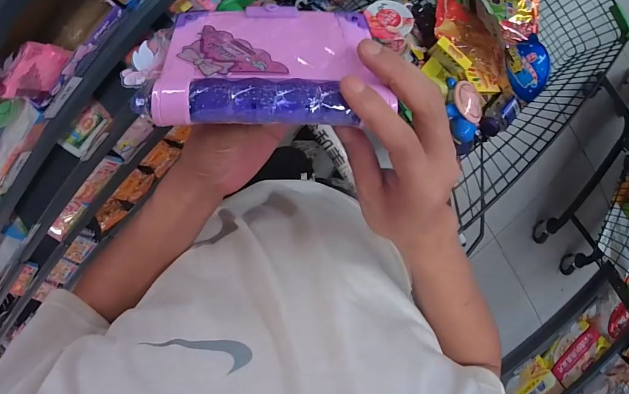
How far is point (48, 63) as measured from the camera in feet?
1.499

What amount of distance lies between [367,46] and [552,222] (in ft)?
4.354

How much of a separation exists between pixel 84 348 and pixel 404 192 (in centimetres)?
21.8

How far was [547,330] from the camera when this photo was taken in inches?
50.34

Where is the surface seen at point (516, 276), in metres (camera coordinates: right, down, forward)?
(0.836, 0.294, 1.321)

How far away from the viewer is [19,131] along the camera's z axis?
540mm

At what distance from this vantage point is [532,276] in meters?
1.305

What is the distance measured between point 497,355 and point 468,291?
10.1cm

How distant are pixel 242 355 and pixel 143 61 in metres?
0.201

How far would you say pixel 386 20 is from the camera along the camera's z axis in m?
0.689

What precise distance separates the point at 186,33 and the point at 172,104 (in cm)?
7.0

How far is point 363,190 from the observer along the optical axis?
24.7 cm

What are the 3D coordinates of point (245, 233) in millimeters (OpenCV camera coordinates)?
(-63, 33, 333)

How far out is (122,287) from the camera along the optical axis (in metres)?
0.311

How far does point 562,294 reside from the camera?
4.225 feet

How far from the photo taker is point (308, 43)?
22.7 cm

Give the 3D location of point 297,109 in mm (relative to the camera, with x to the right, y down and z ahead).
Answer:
(-8, -48, 202)

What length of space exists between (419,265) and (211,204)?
19.4 centimetres
